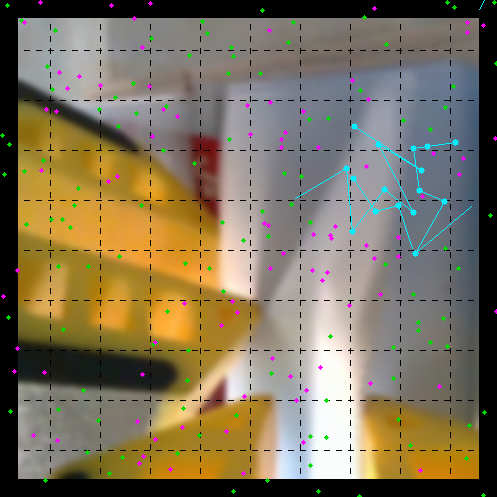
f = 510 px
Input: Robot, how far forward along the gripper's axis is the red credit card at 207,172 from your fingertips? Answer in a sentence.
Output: In the pointing direction, the distance still to close between the jaws and the red credit card at 207,172 is 51 mm.
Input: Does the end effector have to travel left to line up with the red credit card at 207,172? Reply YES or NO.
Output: YES
